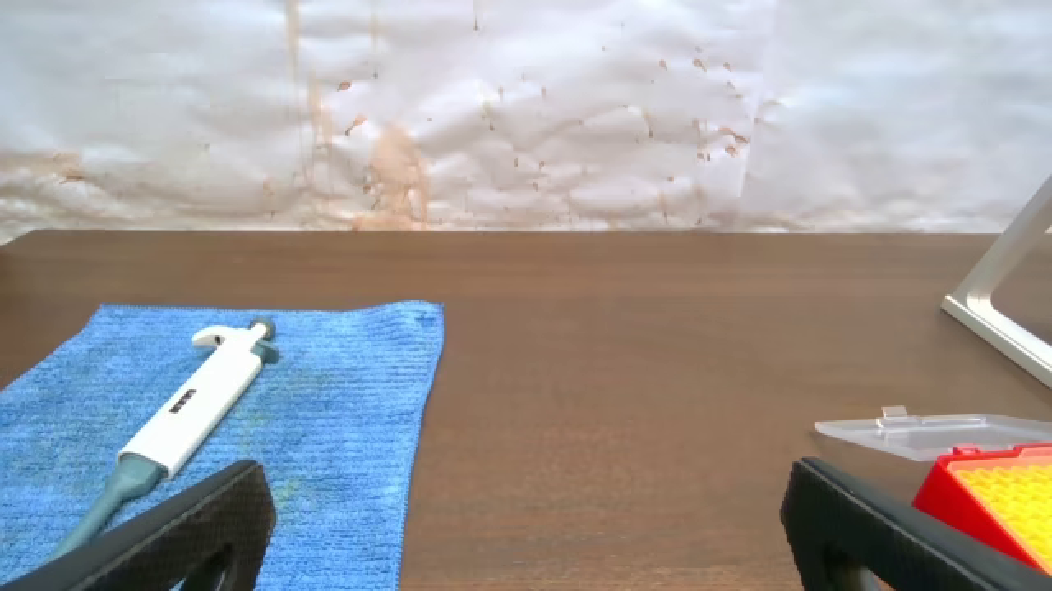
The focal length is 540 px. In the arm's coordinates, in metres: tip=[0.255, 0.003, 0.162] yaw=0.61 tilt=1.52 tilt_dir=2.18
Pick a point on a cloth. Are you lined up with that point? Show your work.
Cloth: pixel (322, 419)
Spot straight below the gripper: below the image
Error right in the image ≈ -0.136 m
Error up in the image ≈ 0.191 m
Image right, in the arm's axes = (cos(yaw), sin(yaw)) = (cos(0.61), sin(0.61)) = (0.820, 0.573)
Image up, in the arm's axes = (-sin(yaw), cos(yaw)) = (-0.573, 0.820)
Move = error right × image right + error up × image up = -0.136 × (0.820, 0.573) + 0.191 × (-0.573, 0.820) = (-0.221, 0.079) m
New position = tip + move = (0.255, 0.003) + (-0.221, 0.079) = (0.034, 0.082) m
Distance to move = √((-0.221)² + 0.079²) = 0.235 m
Lined up (within 0.02 m)? 0.235 ≥ 0.02, so no
